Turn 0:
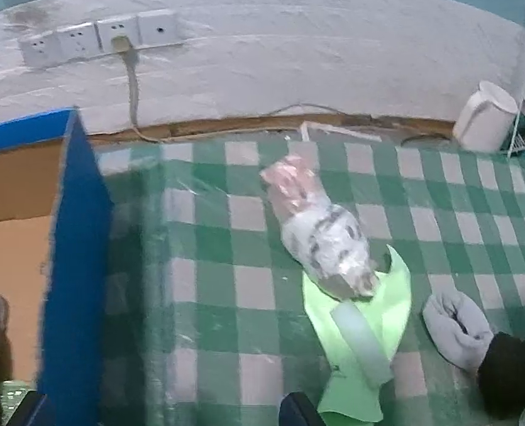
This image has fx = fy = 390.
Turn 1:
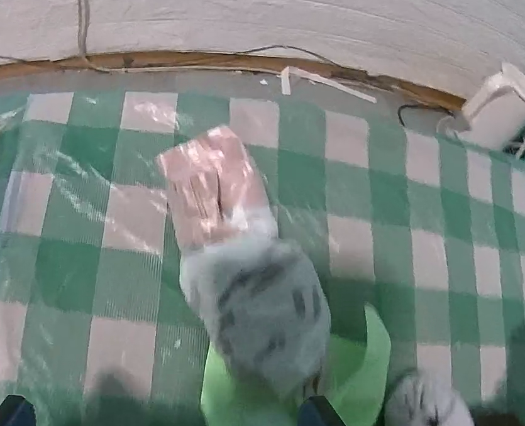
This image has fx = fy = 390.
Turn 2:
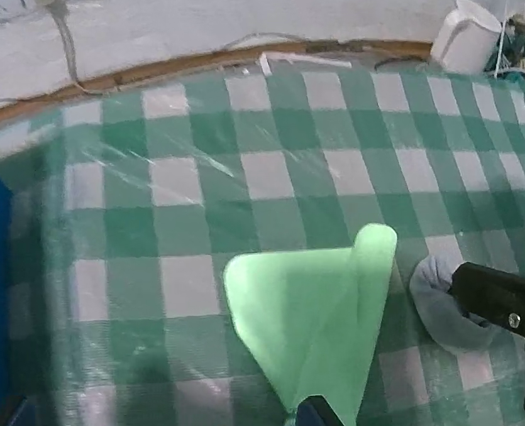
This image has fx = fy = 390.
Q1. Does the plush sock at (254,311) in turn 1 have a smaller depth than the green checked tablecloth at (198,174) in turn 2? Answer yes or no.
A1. yes

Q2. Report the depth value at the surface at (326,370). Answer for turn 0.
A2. about 0.258m

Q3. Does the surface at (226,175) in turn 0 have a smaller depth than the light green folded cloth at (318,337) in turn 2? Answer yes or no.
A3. no

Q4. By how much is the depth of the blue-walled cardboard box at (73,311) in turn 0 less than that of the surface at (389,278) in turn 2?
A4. 0.044m

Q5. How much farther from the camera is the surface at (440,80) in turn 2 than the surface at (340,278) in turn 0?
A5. 0.047m

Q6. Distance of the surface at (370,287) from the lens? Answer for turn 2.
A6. about 0.225m

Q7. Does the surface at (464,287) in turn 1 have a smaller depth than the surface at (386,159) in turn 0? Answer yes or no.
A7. yes

